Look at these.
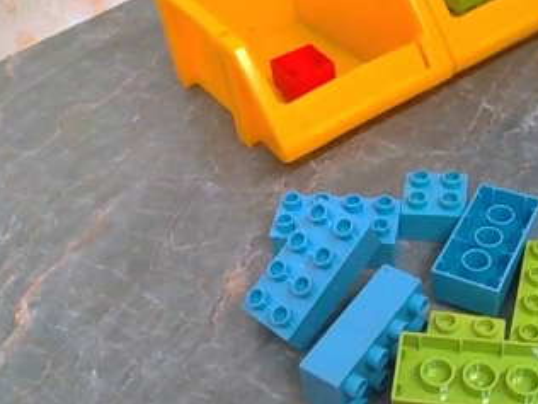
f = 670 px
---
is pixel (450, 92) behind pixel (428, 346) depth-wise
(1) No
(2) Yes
2

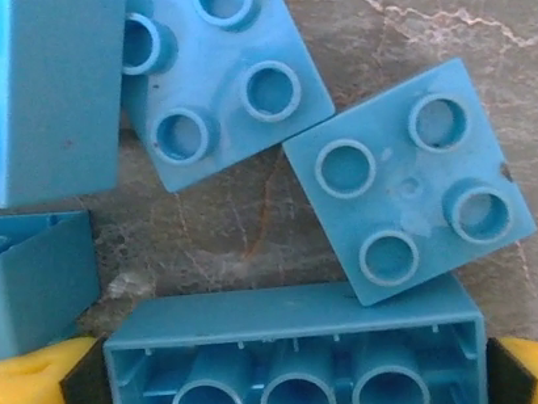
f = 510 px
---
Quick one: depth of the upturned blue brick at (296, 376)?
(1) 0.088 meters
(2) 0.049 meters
1

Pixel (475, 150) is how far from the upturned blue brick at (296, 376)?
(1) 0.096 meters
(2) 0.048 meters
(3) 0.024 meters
2

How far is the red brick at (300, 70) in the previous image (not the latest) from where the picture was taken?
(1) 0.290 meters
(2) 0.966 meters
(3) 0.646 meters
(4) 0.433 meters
4

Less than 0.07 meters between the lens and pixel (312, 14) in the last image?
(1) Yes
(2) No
2

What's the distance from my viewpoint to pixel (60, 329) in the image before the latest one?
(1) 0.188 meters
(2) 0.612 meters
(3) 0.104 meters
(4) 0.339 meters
4

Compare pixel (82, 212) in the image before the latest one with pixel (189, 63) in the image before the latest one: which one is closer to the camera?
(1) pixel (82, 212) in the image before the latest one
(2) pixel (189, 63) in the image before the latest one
1

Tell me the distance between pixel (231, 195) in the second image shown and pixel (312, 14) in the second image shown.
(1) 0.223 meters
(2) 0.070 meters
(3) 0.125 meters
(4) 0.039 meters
4

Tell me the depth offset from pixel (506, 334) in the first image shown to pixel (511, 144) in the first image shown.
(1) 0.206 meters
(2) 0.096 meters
2

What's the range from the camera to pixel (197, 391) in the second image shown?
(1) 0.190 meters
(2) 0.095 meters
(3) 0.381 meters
2

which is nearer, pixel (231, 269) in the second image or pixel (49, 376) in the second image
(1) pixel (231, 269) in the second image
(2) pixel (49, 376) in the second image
2

